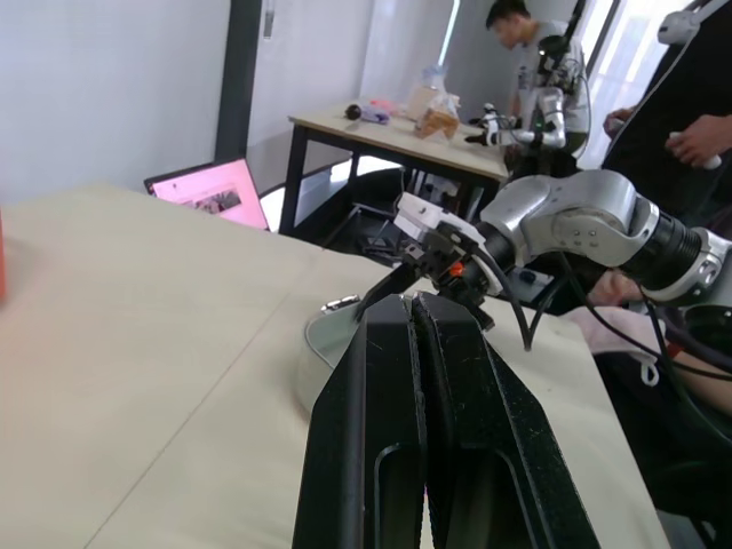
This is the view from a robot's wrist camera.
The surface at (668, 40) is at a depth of 99.2 cm.
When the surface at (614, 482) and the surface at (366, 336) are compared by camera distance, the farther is the surface at (614, 482).
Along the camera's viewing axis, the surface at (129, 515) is 27.9 cm out.
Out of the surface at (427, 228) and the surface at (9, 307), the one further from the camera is the surface at (9, 307).
